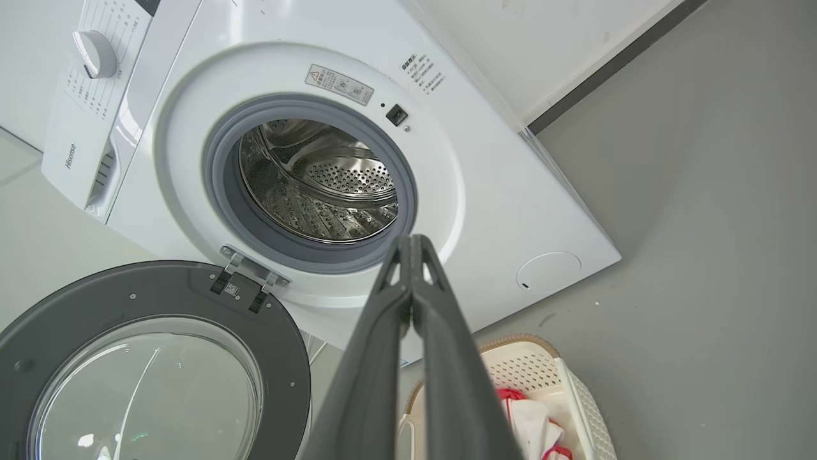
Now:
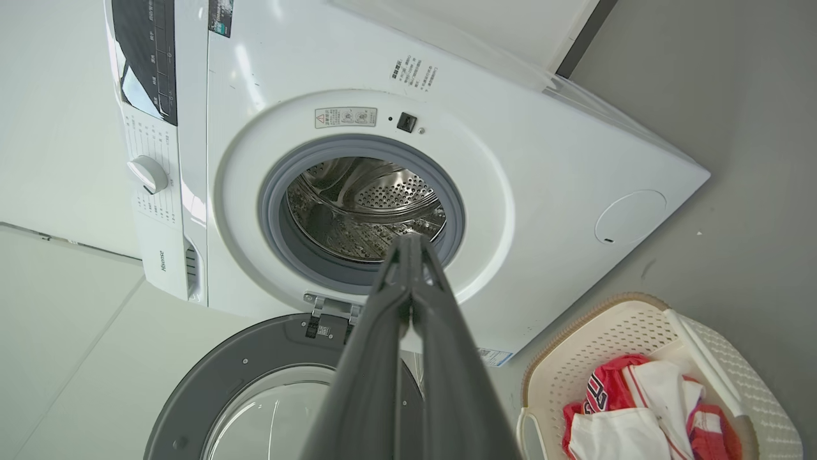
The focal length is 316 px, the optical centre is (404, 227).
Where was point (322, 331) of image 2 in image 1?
[229, 289]
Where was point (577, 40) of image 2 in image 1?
[554, 107]
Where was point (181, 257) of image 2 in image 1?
[95, 160]
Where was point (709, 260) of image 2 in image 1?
[597, 327]
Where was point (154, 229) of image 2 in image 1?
[74, 117]
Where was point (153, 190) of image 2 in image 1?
[93, 74]
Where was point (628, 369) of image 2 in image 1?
[506, 401]
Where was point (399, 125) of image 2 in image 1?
[389, 115]
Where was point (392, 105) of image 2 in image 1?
[390, 92]
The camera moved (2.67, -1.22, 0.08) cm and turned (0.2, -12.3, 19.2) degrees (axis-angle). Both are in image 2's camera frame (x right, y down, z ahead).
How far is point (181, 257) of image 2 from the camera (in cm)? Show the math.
Same point in image 1: (95, 160)
Lens distortion: too large to triangulate
Depth by eye: about 55.8 cm
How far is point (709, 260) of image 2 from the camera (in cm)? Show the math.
Same point in image 1: (597, 327)
Lens distortion: too large to triangulate
Depth by eye: about 45.8 cm
